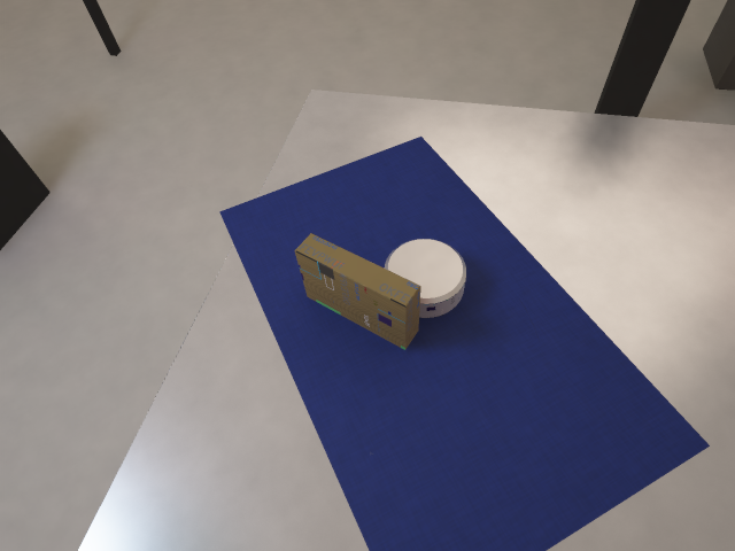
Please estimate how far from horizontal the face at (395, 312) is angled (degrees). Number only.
90
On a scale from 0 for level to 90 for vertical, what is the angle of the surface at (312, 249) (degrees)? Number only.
0
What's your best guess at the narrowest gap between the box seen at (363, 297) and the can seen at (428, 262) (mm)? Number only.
8
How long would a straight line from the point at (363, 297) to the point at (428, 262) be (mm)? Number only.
91
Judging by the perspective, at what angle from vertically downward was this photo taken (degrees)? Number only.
37
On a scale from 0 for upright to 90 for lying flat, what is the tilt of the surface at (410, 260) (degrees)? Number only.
90
